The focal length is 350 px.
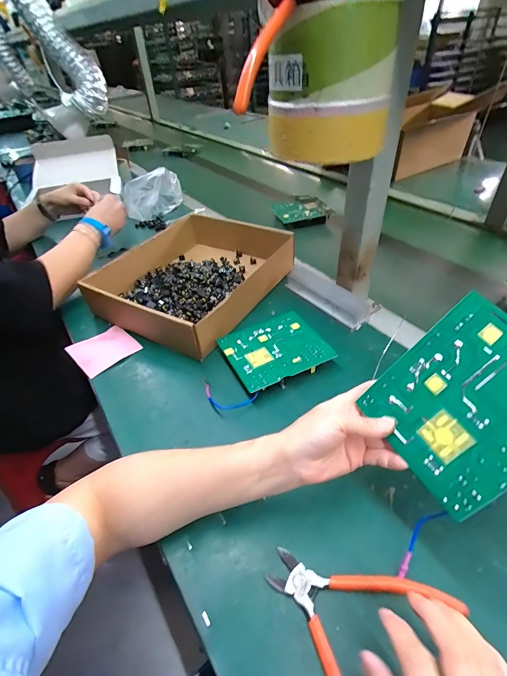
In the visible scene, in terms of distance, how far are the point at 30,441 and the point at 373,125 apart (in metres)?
0.831

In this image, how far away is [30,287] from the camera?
1.762 feet

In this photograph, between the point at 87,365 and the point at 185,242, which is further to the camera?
the point at 185,242

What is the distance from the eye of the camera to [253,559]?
1.022 ft

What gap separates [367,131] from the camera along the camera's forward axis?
361 mm

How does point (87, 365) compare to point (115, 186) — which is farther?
point (115, 186)

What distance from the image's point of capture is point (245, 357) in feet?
1.540

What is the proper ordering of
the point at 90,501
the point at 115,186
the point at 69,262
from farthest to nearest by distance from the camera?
the point at 115,186 > the point at 69,262 > the point at 90,501

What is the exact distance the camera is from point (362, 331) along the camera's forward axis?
1.723 ft

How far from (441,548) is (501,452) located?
0.126 meters

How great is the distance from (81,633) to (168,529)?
91.1cm

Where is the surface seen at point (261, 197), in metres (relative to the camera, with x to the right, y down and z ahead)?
(0.038, -0.636, 1.571)

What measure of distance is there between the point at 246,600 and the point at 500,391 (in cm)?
26.0

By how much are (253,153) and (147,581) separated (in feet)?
5.007

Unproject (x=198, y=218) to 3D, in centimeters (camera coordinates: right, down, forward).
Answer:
(-11.3, -24.4, 70.7)

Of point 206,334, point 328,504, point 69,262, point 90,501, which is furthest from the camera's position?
point 69,262

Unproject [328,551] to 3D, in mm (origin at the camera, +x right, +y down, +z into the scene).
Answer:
(68, 194, 315)

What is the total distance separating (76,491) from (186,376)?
7.67 inches

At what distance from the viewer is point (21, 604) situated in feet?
0.668

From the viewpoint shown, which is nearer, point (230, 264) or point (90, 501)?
point (90, 501)

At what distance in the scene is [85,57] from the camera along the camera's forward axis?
49.20 inches

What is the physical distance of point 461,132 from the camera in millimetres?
1057

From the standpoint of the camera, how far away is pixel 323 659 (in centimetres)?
25.2
